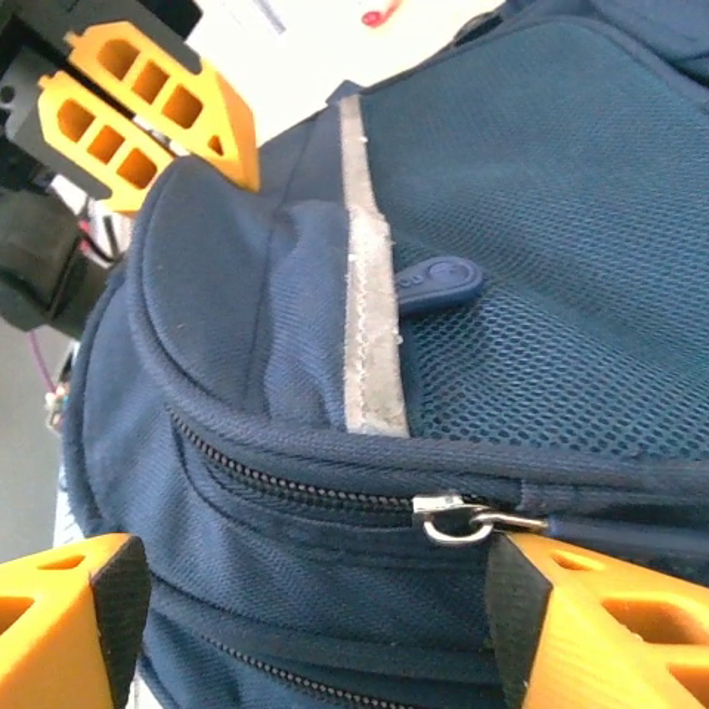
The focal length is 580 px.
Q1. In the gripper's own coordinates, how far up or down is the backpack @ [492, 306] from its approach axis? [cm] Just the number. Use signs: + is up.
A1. 3.4

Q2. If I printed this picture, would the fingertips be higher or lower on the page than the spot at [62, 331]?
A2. lower

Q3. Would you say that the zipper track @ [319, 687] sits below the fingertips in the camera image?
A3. yes

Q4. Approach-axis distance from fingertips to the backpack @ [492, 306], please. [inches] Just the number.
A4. 1.2

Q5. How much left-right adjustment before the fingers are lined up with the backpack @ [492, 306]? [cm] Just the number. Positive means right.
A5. 3.1

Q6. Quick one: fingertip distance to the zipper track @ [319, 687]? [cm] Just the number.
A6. 2.4

